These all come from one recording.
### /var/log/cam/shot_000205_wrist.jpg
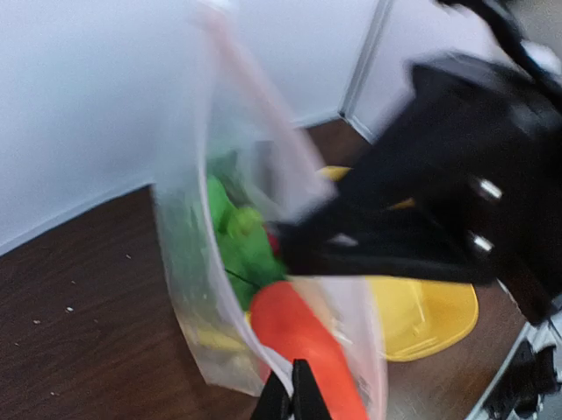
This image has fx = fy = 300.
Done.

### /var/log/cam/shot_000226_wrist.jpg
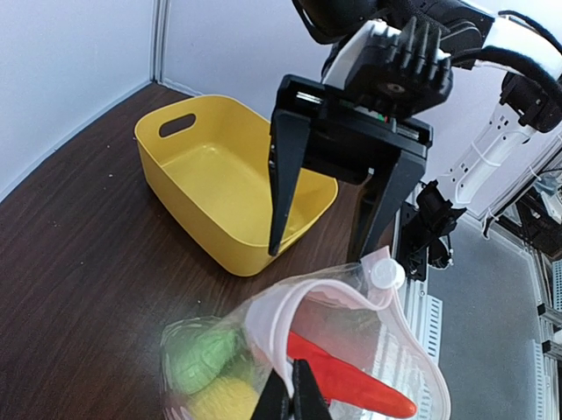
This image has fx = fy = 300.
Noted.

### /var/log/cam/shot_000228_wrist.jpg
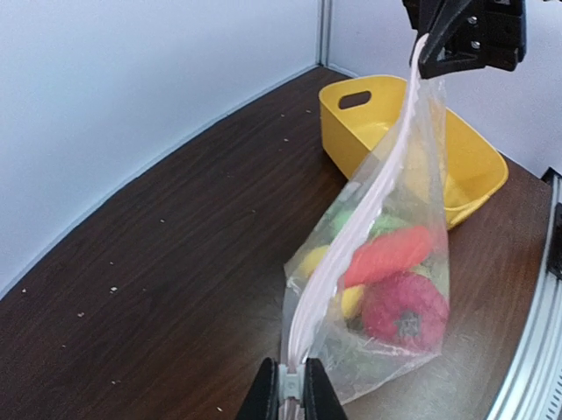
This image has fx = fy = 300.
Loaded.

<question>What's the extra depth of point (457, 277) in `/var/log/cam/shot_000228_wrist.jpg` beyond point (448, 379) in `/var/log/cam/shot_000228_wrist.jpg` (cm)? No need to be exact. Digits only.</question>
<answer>9</answer>
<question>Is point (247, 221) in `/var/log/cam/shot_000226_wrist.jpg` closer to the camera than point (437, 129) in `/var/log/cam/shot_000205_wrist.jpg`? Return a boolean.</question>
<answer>False</answer>
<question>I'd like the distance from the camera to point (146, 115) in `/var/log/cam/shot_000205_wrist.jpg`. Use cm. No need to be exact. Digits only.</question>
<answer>45</answer>
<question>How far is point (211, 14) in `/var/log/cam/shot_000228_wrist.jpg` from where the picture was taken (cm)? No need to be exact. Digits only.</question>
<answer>47</answer>
